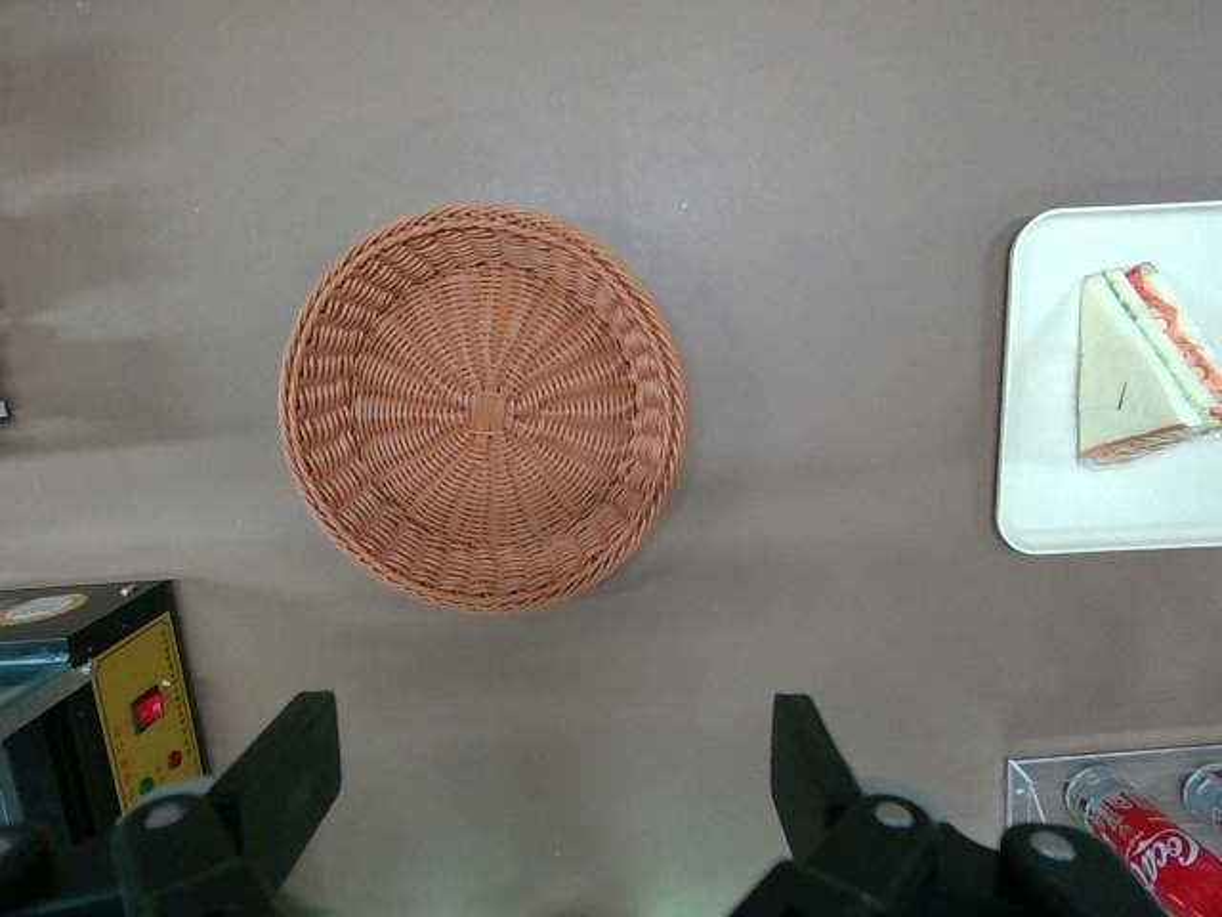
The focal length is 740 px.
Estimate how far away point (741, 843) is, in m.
0.654
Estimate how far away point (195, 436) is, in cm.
58.6
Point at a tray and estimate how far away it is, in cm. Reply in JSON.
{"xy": [1159, 501], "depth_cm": 58.8}
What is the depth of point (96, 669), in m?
0.513
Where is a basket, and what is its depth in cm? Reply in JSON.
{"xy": [485, 400], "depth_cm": 56.5}
